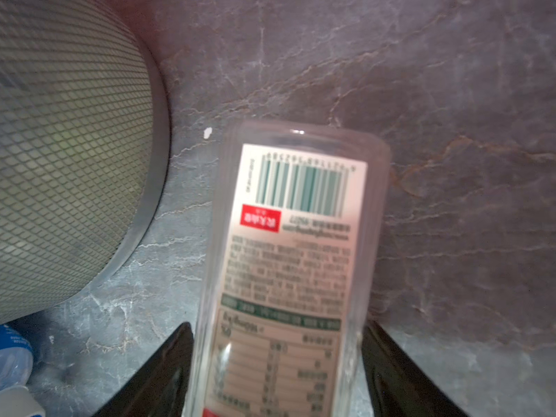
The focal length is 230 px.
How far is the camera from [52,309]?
6.79 inches

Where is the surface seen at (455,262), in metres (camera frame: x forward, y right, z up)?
(0.119, 0.088, -0.025)

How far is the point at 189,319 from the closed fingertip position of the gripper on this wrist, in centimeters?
7.7

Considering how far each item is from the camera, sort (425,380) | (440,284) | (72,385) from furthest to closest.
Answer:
1. (72,385)
2. (440,284)
3. (425,380)

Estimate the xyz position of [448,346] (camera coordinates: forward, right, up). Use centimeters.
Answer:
(11.8, 8.4, -6.3)

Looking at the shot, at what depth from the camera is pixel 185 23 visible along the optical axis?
0.158 meters

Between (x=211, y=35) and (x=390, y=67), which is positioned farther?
(x=211, y=35)

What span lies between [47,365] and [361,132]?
262 mm

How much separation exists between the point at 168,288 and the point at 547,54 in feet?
0.777

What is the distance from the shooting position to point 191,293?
149 millimetres

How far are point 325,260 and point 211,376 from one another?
51 millimetres

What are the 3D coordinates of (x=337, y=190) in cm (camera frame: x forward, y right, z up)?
(7.0, 1.8, 0.5)

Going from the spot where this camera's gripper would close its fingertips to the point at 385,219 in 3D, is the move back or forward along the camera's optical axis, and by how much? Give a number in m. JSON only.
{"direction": "forward", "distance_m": 0.031}

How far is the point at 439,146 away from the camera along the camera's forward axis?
122 mm

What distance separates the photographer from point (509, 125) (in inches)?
4.55

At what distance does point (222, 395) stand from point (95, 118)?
0.121m

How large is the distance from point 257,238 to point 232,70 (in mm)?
121

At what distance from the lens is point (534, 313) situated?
0.364 feet

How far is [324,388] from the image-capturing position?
2.85 inches

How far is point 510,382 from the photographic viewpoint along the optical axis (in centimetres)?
11.2

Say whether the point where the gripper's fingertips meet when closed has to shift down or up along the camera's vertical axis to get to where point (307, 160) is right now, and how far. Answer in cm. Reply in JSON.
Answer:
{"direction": "up", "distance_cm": 6.2}

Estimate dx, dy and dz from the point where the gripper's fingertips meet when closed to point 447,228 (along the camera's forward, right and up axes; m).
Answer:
(0.024, 0.088, 0.039)

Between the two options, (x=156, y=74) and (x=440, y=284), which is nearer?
(x=440, y=284)

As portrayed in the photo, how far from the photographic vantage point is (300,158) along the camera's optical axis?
0.071m

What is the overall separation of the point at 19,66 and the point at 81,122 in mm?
24

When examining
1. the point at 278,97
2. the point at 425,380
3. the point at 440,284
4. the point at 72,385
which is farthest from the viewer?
the point at 72,385

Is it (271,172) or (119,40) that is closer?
(271,172)
